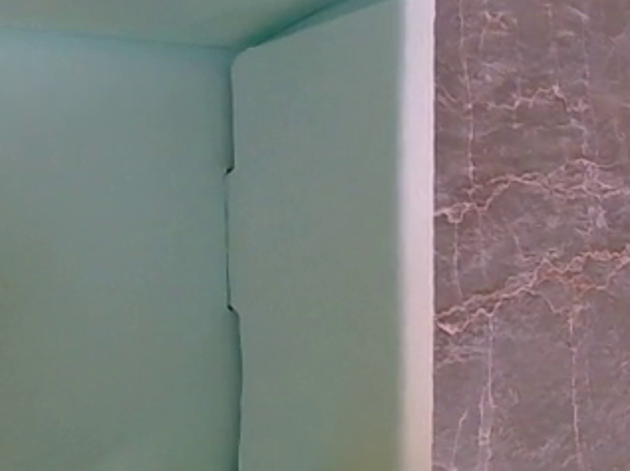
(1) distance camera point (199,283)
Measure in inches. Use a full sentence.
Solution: Judging by eye, point (199,283) is 4.3 in from the camera.
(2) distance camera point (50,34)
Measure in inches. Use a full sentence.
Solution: Judging by eye, point (50,34) is 3.9 in from the camera.
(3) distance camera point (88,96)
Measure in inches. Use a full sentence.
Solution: Judging by eye, point (88,96) is 4.0 in from the camera.
